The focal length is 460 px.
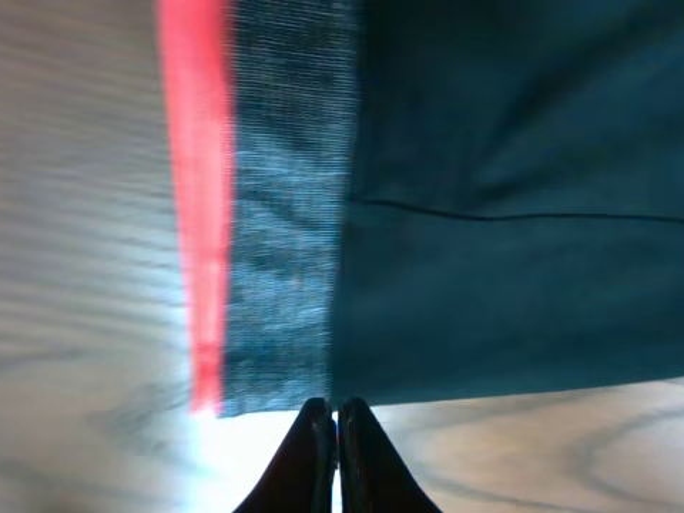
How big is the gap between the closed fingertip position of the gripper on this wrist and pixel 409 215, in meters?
0.089

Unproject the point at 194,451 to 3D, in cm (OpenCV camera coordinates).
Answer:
(-6.2, 8.1, 19.2)

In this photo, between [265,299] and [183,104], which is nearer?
[183,104]

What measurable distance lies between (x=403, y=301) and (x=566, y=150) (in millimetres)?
80

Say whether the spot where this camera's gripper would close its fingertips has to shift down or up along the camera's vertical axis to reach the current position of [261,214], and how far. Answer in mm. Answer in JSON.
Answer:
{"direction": "up", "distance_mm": 48}

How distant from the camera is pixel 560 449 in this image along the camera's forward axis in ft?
0.726

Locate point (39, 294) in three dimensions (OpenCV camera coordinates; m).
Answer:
(-0.104, 0.013, 0.157)

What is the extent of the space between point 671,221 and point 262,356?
0.551 feet

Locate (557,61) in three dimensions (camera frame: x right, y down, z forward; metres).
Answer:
(0.070, -0.063, 0.151)

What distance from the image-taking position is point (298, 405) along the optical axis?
0.190 metres

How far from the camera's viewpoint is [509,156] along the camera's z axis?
0.530 feet

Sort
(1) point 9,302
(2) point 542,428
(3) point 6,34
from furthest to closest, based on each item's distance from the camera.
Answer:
(2) point 542,428, (1) point 9,302, (3) point 6,34

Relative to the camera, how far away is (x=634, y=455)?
23.0cm

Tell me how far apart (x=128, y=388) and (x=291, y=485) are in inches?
5.52

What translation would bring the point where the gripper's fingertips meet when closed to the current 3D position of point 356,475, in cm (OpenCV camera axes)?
(0.4, -0.4, -3.3)

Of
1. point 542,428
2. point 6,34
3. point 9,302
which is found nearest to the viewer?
point 6,34

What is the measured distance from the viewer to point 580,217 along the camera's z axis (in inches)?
6.88

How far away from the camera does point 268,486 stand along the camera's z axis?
0.193 feet

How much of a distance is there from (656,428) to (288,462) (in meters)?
0.233

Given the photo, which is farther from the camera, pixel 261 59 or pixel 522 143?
pixel 522 143

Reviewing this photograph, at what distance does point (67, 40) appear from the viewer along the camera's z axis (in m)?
0.130

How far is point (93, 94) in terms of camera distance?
0.136m

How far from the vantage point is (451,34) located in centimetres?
14.3

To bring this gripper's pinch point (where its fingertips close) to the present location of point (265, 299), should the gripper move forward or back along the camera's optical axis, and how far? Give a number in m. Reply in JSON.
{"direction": "forward", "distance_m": 0.075}

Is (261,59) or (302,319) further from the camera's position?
(302,319)

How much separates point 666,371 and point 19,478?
284 millimetres

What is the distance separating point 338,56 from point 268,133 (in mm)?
32
